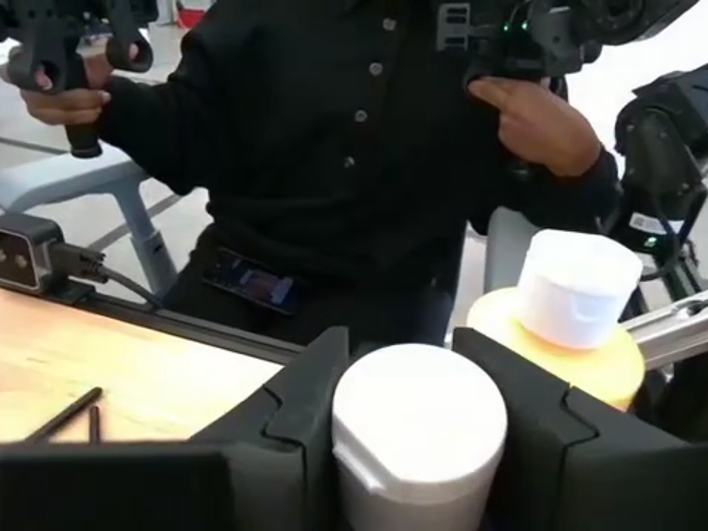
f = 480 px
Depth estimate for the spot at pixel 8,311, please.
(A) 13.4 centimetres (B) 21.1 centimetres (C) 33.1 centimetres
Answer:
(C)
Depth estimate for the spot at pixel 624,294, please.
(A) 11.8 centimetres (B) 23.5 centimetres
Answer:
(A)
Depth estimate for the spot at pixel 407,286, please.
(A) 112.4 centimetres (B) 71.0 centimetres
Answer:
(B)
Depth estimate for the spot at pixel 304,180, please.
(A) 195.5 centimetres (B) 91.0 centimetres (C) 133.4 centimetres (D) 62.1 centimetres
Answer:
(D)
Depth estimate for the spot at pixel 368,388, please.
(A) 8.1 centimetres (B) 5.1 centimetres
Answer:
(A)
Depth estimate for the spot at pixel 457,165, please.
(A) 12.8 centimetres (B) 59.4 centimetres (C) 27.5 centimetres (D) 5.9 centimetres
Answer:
(B)
